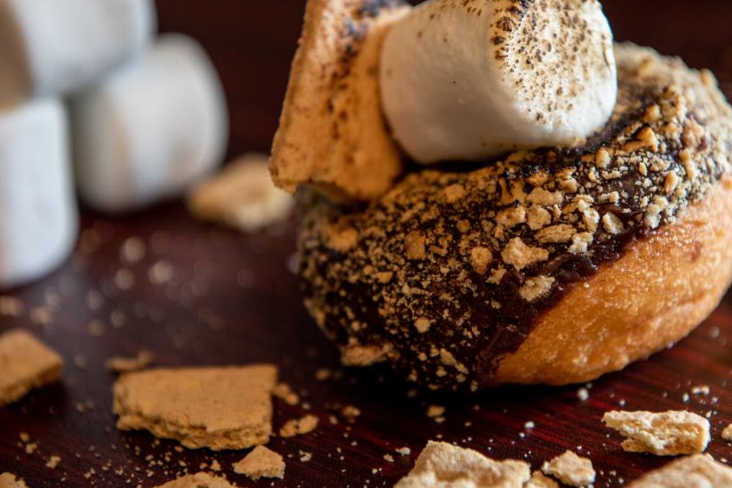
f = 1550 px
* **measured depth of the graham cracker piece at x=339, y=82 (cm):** 25
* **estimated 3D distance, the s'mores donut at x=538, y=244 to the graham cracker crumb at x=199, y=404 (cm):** 6
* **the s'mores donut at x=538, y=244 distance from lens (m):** 0.23
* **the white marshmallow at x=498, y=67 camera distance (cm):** 23
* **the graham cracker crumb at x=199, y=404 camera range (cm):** 24
